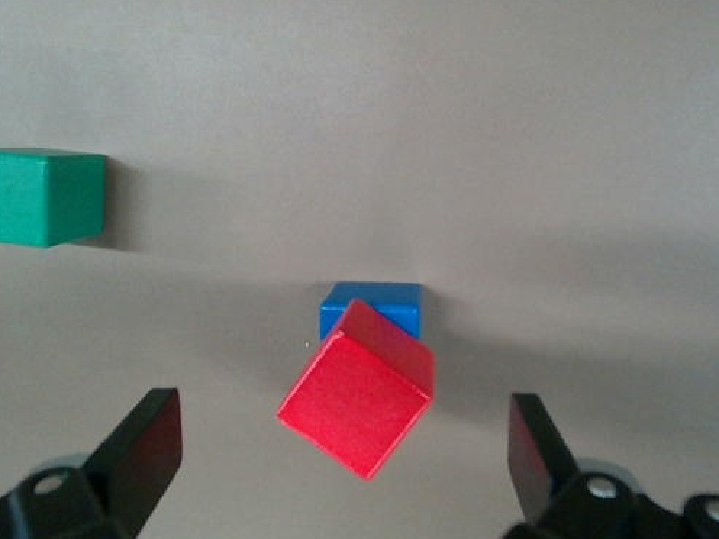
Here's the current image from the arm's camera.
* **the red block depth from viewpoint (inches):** 9.2
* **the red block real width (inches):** 2.0
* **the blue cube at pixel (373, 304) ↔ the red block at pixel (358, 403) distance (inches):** 2.4
